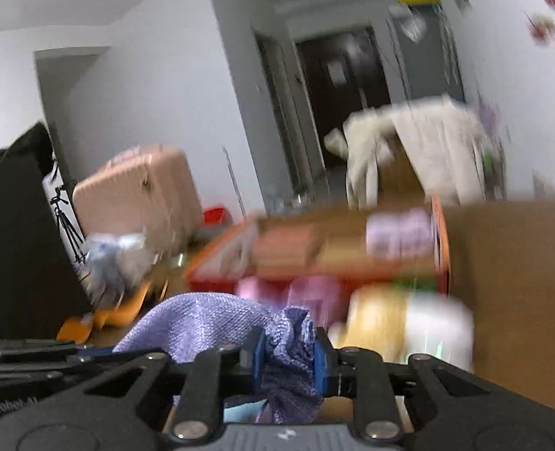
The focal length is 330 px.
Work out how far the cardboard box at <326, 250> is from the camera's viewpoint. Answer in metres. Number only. 0.544
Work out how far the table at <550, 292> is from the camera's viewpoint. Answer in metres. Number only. 0.277
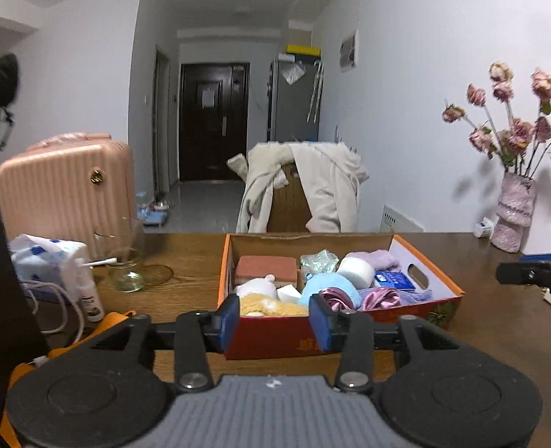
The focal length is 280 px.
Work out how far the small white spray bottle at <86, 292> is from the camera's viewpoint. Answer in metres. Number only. 0.303
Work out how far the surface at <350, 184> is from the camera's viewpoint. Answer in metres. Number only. 1.156
